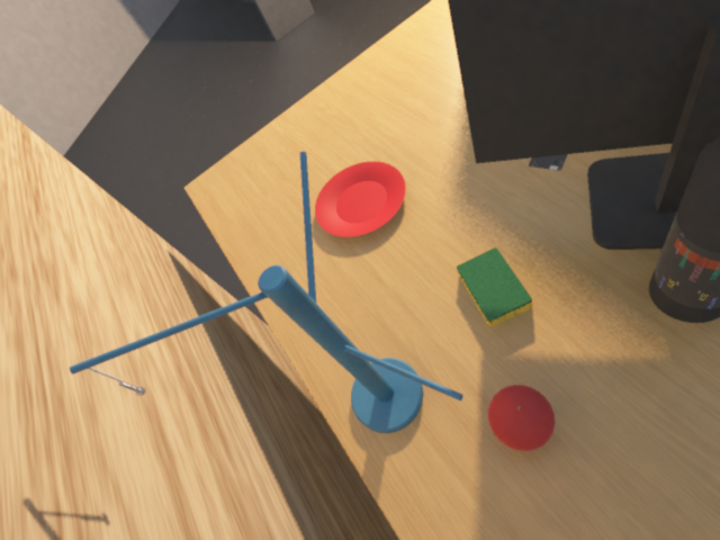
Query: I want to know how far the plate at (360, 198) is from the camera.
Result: ~84.2 centimeters
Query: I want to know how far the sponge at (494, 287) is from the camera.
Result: ~63.2 centimeters
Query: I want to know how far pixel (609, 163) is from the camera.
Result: ~69.1 centimeters
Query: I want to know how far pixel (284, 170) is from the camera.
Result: ~97.1 centimeters
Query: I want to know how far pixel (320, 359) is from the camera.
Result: ~69.5 centimeters
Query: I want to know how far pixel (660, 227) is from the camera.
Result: ~61.1 centimeters
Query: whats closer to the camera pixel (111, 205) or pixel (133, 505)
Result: pixel (133, 505)
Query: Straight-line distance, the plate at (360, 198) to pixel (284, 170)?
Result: ~22.8 centimeters
